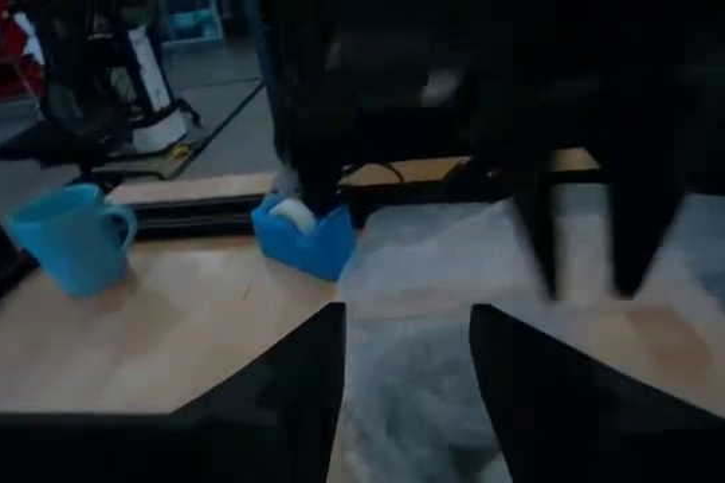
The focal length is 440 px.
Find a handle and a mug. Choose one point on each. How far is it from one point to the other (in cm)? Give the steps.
Handle: at (122, 212), depth ~ 45.6 cm
Mug: at (62, 227), depth ~ 42.5 cm
Difference across the image ~ 4.6 cm
Depth difference = 45.6 - 42.5 = 3.1 cm
Straight-line distance = sqrt(difference across the image**2 + depth difference**2) = sqrt(4.6**2 + 3.1**2) = 5.5 cm
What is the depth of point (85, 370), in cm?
37.7
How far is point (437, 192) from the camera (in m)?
0.499
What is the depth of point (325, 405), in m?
0.080
